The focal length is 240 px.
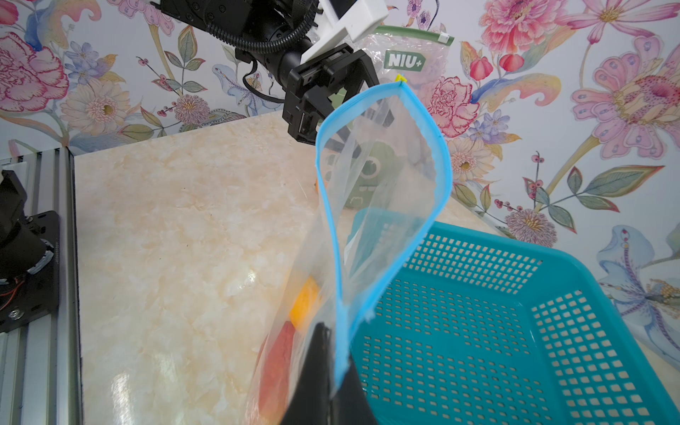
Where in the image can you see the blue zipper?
[441, 176]

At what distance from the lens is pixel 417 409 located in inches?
11.79

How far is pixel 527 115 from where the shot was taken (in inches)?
17.59

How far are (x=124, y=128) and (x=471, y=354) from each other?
0.877 m

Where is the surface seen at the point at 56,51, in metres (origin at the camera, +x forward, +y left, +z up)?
(0.473, 0.552, 0.283)

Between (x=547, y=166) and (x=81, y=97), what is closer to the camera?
(x=547, y=166)

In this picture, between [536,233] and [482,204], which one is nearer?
[536,233]

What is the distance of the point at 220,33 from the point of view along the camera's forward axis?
0.236m

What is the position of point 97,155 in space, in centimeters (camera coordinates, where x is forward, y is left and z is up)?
(55.5, 54.8, 10.4)

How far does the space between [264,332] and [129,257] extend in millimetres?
263

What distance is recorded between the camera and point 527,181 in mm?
484

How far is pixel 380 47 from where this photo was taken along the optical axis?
1.228 feet

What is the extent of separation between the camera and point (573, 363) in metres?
0.324

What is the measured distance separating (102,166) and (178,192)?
0.198 m

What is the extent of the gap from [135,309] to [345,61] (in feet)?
1.405

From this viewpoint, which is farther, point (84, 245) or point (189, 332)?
point (84, 245)

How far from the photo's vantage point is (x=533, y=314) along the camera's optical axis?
1.275ft

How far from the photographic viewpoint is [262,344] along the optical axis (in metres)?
0.334
